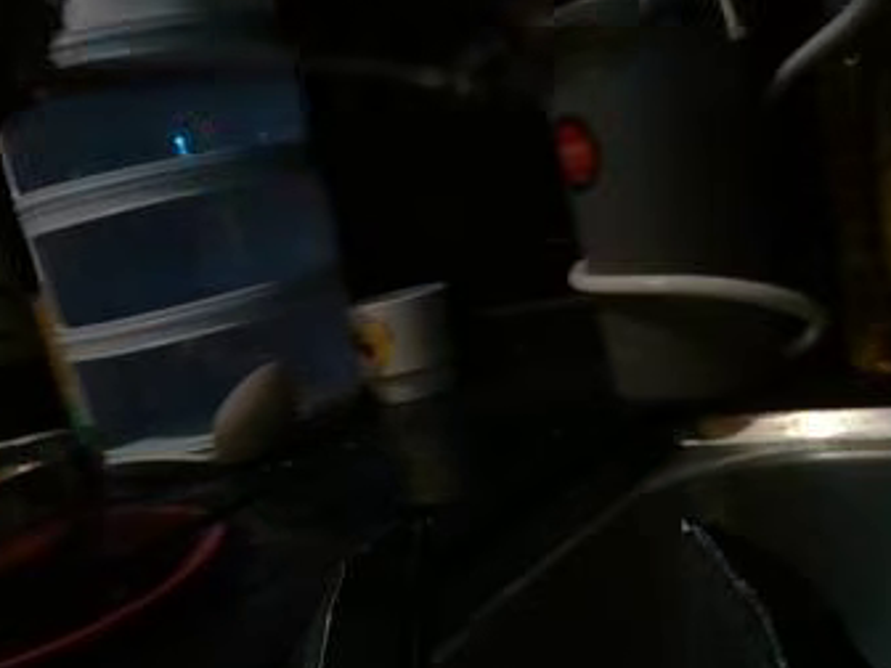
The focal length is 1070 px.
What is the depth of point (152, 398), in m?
0.75
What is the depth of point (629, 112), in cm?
54.3
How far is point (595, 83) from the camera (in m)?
0.55
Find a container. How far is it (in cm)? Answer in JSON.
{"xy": [155, 375], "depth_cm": 74.9}
